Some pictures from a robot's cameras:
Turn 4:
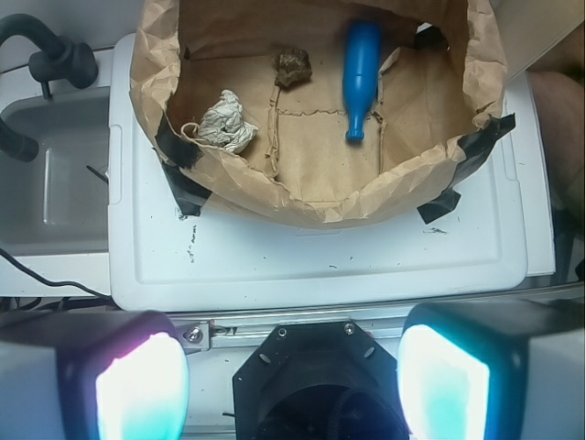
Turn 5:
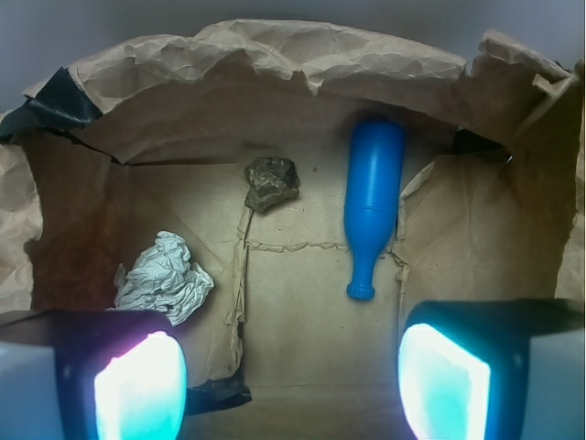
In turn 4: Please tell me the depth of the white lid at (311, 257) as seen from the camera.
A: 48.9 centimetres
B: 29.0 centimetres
B
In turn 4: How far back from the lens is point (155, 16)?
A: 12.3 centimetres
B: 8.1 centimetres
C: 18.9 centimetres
C
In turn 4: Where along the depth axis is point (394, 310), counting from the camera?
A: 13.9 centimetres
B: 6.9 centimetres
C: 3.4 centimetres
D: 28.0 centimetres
D
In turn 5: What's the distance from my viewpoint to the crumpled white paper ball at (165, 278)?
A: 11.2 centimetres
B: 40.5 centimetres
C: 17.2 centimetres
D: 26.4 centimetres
C
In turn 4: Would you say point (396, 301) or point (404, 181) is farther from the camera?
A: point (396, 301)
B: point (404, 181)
A
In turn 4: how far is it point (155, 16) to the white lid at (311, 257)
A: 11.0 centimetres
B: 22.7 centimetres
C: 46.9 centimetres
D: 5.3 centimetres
B
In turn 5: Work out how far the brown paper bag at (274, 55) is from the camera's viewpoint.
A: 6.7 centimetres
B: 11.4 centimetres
B
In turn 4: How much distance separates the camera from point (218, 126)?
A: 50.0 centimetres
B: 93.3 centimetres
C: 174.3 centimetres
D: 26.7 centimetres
D
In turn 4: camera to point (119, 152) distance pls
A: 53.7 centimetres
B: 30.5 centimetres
B
